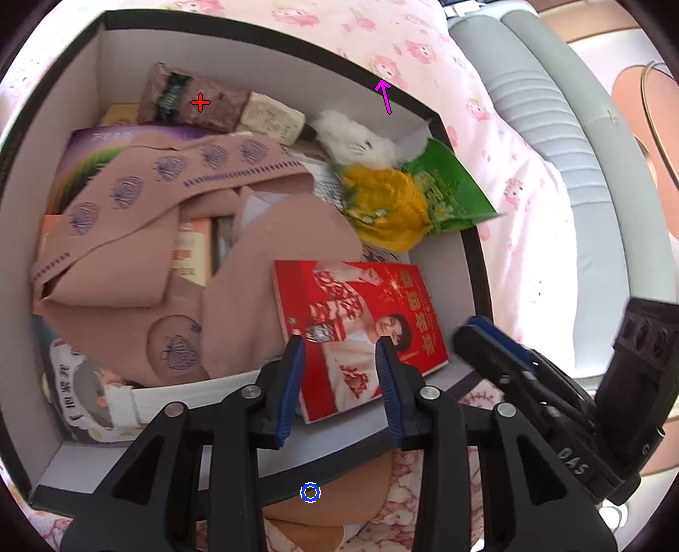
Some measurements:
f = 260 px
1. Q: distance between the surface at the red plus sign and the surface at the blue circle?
I get 0.31 m.
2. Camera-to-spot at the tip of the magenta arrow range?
About 0.16 m from the camera.
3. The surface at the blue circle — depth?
Its depth is about 0.16 m.
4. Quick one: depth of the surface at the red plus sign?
Somewhere near 0.13 m.
